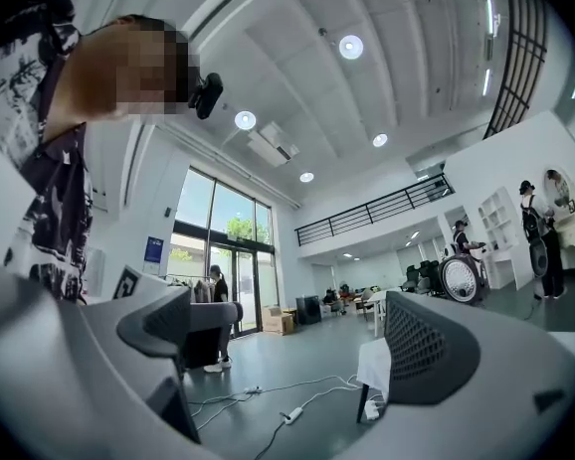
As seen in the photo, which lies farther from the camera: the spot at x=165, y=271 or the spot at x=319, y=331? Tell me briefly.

The spot at x=319, y=331 is the more distant one.

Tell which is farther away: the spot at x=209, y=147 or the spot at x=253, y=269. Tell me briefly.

The spot at x=253, y=269 is further away.

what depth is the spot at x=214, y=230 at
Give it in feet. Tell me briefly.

The camera is 12.4 feet from the spot at x=214, y=230.

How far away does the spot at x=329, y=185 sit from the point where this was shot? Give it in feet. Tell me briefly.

That's 20.4 feet.

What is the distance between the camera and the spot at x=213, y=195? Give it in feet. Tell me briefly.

Depth: 13.1 feet.

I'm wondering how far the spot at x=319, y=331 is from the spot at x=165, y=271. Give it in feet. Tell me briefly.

Around 12.4 feet.

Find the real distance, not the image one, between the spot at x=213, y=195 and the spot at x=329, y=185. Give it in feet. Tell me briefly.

Just about 15.4 feet.

